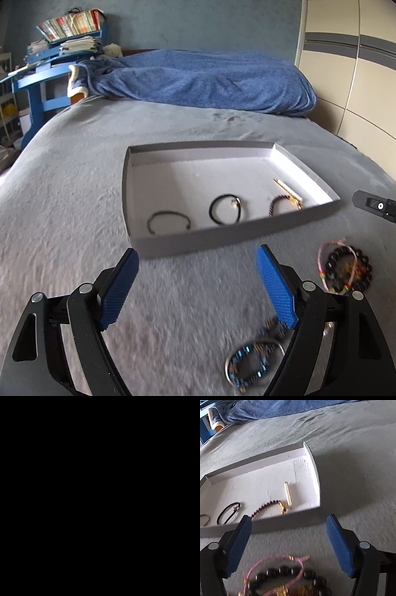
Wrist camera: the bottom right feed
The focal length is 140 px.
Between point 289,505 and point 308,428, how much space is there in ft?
1.157

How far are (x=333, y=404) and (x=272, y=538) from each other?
2.699 feet

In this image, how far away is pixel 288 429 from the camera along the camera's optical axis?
1.641 feet

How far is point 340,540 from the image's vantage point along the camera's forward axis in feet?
0.297

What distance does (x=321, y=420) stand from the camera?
498 millimetres

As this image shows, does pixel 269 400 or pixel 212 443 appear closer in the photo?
pixel 212 443

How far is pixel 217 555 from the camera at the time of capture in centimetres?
6.7

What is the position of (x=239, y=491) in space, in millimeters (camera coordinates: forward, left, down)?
(297, 129, -12)

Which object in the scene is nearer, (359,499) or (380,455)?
(359,499)

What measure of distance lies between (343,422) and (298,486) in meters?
0.338

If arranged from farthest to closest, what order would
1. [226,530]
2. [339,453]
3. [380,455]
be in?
[339,453]
[380,455]
[226,530]

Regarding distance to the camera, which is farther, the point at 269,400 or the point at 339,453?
the point at 269,400

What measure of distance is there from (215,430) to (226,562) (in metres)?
1.174

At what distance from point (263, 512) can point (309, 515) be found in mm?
92

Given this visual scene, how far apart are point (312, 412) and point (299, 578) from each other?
72.2 centimetres

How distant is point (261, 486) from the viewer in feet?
0.937

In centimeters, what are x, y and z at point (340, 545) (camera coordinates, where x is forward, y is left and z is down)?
(8.9, -2.8, 3.2)

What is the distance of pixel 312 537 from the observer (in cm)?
18.3

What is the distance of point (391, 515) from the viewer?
16.6 centimetres

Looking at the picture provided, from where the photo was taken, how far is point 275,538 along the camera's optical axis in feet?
0.641

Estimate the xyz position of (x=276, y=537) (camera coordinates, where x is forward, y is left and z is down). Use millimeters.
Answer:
(196, 29, 57)

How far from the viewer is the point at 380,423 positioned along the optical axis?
0.370 m

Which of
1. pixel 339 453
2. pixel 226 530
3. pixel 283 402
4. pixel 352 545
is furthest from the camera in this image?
pixel 283 402
